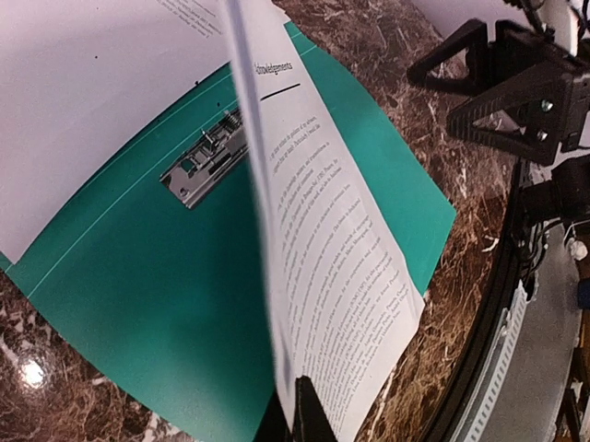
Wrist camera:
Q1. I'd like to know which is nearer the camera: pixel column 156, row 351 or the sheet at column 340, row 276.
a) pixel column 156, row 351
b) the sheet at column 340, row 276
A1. a)

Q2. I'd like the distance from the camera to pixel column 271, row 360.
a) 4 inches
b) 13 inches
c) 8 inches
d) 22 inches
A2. c)

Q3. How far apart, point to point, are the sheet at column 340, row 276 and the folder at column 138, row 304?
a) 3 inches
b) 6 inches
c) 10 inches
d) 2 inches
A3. b)

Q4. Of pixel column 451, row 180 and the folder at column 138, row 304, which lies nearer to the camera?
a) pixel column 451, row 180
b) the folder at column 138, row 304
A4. b)

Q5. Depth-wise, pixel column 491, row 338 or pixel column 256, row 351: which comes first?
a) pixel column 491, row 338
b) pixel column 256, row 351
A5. b)

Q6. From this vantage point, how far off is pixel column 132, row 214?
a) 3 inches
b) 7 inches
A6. b)

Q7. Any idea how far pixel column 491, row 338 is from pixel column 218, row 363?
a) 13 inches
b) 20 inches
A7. a)

